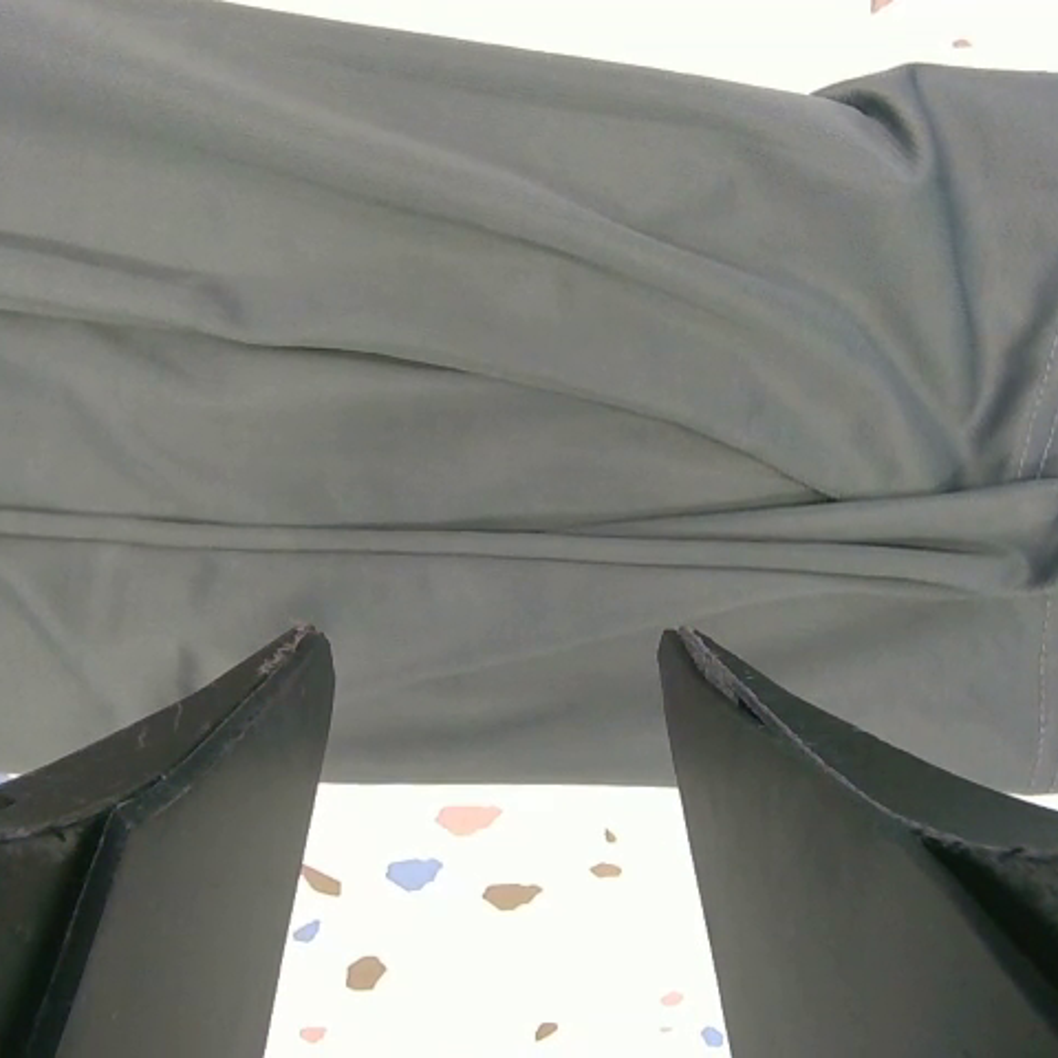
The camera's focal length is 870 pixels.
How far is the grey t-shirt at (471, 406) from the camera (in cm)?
24.2
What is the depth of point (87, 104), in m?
0.223
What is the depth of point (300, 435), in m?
0.240
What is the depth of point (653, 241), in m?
0.229
